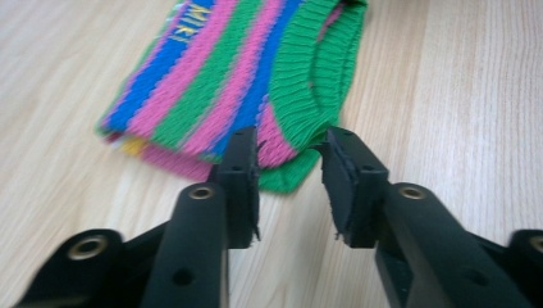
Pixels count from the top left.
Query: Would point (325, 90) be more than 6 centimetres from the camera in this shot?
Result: Yes.
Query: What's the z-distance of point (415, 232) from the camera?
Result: 6.1 centimetres.
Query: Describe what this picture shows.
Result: A black two-jawed gripper is over a pale wood-grain surface, at the edge of a knitted item with pink, green and blue stripes and yellow lettering.
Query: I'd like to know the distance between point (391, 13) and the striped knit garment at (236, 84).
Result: 11.6 centimetres.
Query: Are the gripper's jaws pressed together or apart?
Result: Apart, with a gap between them
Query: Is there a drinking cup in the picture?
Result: No, there is no drinking cup in view.
